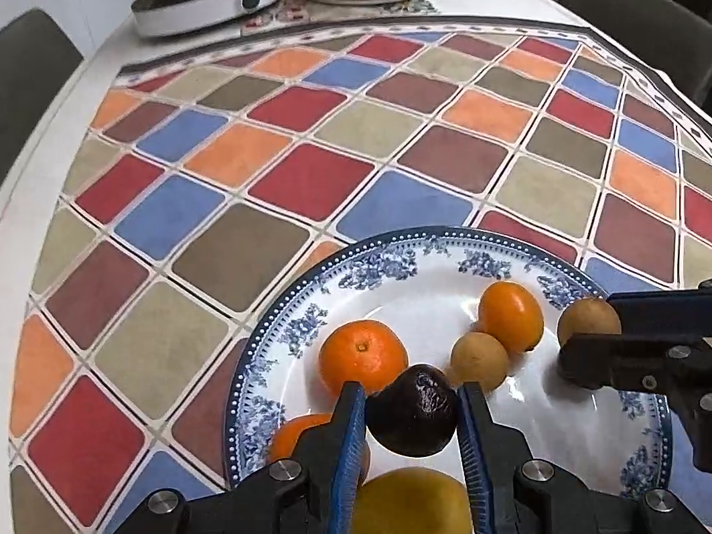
The blue-and-white plate near (420, 279) and the dark avocado near (413, 415) are 12 centimeters apart.
In this photo, of the blue-and-white plate near (420, 279) and the dark avocado near (413, 415), the one closer to the camera is the dark avocado.
